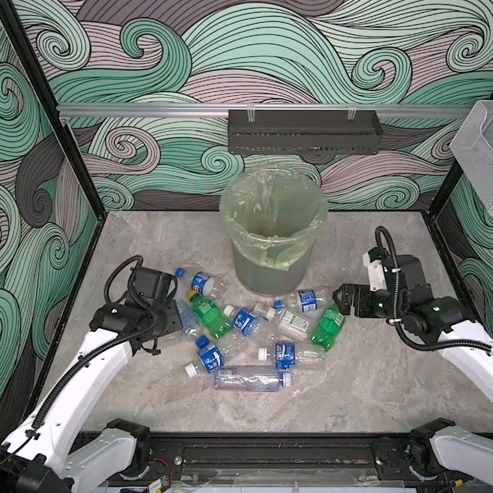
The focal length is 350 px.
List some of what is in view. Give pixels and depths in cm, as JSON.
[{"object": "black base rail", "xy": [189, 458], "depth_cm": 76.4}]
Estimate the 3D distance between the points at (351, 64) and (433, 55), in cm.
20.6
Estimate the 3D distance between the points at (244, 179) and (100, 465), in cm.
67.8
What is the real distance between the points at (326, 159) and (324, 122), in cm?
17.6
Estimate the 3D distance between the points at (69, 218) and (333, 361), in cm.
87.9
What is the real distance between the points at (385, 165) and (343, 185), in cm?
14.9
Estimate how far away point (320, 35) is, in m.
0.84
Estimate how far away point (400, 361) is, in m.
0.90
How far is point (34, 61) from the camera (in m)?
0.86
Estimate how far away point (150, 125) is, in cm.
102.4
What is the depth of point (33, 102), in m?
0.90
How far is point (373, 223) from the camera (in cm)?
121.2
